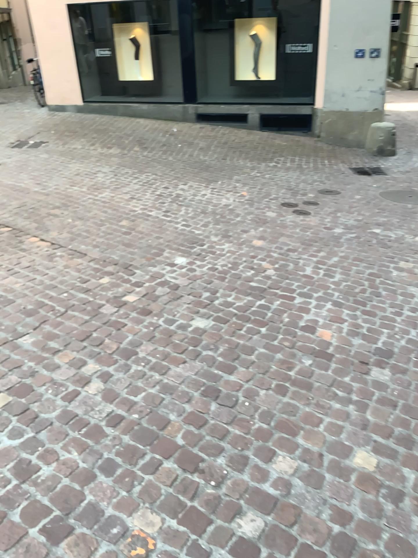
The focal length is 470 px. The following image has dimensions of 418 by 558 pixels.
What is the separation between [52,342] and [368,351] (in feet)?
5.87

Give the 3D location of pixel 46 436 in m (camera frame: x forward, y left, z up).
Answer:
(1.97, 0.69, -0.69)

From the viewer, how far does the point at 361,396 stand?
7.46ft

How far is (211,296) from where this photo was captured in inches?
127

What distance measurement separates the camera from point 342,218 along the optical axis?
4.84 metres

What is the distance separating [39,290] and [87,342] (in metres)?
0.80

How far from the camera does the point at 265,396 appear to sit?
226 centimetres

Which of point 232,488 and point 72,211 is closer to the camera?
point 232,488

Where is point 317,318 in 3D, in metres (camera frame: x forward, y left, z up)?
(2.98, -0.70, -0.29)

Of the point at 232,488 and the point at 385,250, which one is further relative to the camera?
the point at 385,250

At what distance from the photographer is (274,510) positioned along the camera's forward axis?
66.6 inches

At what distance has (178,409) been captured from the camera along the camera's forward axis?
2.15m

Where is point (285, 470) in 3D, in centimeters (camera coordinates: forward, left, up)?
(185, -31, -79)

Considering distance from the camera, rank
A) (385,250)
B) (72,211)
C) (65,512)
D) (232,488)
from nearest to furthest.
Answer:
(65,512) < (232,488) < (385,250) < (72,211)

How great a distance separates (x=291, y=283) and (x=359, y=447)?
1605 millimetres

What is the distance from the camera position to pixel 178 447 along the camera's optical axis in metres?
1.94

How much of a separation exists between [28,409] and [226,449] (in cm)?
91

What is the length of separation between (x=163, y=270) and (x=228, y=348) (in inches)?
45.8

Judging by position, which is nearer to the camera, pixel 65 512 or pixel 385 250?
pixel 65 512

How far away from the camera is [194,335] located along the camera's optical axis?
9.03 feet

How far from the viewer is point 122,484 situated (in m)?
1.76

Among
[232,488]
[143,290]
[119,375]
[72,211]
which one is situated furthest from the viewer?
[72,211]

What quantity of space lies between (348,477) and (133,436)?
2.93 ft
